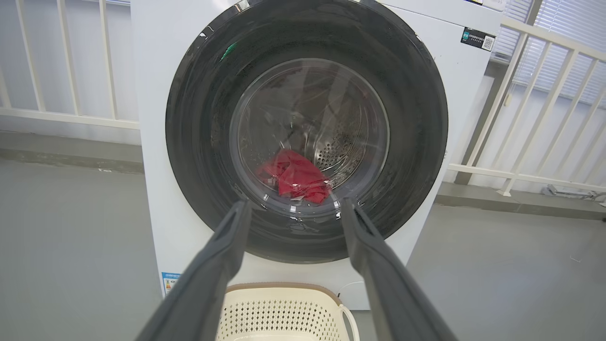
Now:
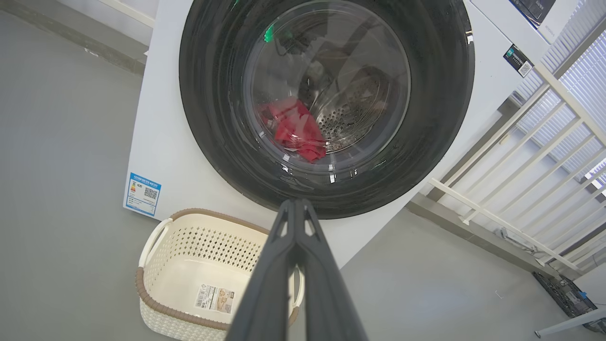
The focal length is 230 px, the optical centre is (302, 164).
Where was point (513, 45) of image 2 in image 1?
[466, 28]
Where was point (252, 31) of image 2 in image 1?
[222, 113]
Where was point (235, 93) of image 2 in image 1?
[226, 169]
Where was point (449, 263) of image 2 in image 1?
[507, 243]
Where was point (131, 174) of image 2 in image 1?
[163, 274]
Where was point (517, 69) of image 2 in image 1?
[480, 46]
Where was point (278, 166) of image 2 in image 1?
[286, 219]
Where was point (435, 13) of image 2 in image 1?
[376, 35]
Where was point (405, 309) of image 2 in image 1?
[479, 314]
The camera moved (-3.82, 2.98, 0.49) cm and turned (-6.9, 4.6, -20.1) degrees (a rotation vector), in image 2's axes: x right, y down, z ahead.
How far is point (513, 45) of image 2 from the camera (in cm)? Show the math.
Match in image 1: (466, 28)
Lens distortion: too large to triangulate
Depth by eye: about 35.5 cm
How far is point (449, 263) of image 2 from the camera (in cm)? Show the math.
Match in image 1: (507, 243)
Lens distortion: too large to triangulate
Depth by eye: about 110.2 cm
